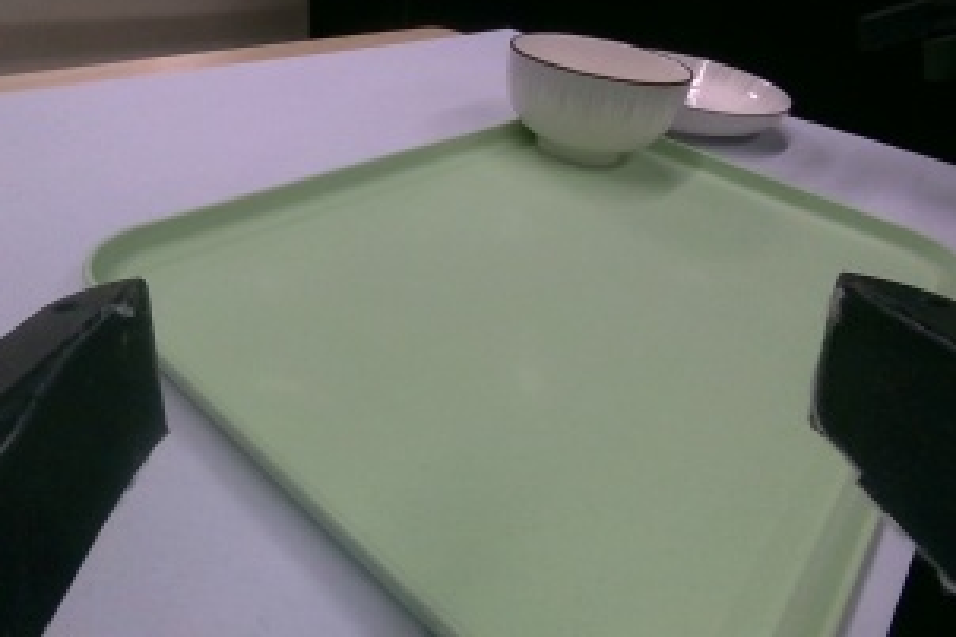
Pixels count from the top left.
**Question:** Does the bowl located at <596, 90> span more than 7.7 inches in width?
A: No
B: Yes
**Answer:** A

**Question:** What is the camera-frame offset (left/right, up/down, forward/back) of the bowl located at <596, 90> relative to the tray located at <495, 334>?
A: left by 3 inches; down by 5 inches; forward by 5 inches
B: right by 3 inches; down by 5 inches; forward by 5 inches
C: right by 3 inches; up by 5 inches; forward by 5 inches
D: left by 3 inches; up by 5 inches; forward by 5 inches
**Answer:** C

